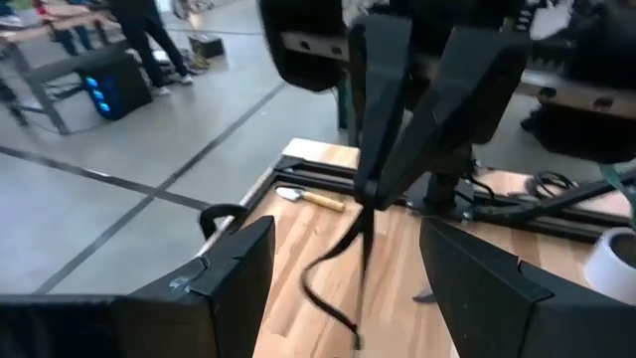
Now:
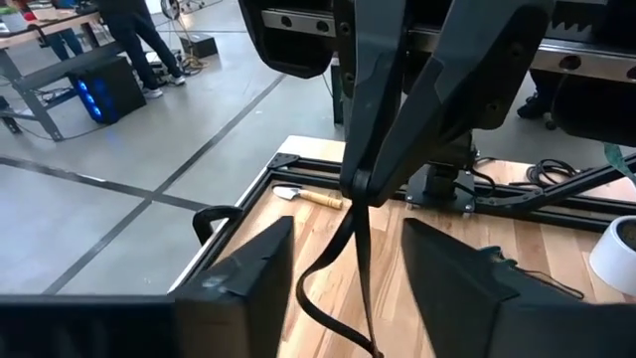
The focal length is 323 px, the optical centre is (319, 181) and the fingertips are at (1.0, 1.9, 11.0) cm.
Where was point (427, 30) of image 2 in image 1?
[428, 60]
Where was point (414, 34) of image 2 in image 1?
[417, 63]
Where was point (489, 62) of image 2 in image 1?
[479, 91]
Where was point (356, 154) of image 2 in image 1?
[367, 165]
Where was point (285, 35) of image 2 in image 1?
[303, 56]
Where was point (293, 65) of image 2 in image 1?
[306, 79]
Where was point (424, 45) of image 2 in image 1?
[425, 73]
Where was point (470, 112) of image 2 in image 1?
[464, 131]
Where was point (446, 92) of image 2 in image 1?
[443, 116]
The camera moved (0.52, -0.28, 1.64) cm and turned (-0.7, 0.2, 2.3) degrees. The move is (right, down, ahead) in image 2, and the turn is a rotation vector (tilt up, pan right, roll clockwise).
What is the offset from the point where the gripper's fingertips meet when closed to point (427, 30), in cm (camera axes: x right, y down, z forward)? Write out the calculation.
Same point in image 1: (428, 60)
Lens distortion: small, but the point shifts too little to triangulate reliably
Depth ≈ 12.8 cm
Right of the camera = (x - centre x) * depth / focal length = (427 - 319) * 12.8 / 323 = 4.3 cm
Down from the camera = (y - centre y) * depth / focal length = (30 - 181) * 12.8 / 323 = -6.0 cm
Offset = (right, down, depth) - fingertips = (4.3, -6.0, 12.8) - (1.0, 1.9, 11.0) = (3.3, -7.9, 1.8) cm
Between the fingers? no
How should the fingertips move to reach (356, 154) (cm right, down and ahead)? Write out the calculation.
Same point in image 1: (367, 165)
Lens distortion: small
Without the rotation = (367, 165) rotated by (0.7, -0.2, -2.3) degrees = (365, 159)
Shift in x = 365 - 356 = 9 px, too small to triangulate
Depth ≈ 9.8 cm
Right of the camera = (x - centre x) * depth / focal length = (356 - 319) * 9.8 / 323 = 1.1 cm
Down from the camera = (y - centre y) * depth / focal length = (154 - 181) * 9.8 / 323 = -0.8 cm
Offset = (right, down, depth) - fingertips = (1.1, -0.8, 9.8) - (1.0, 1.9, 11.0) = (0.1, -2.7, -1.2) cm
Between the fingers? no
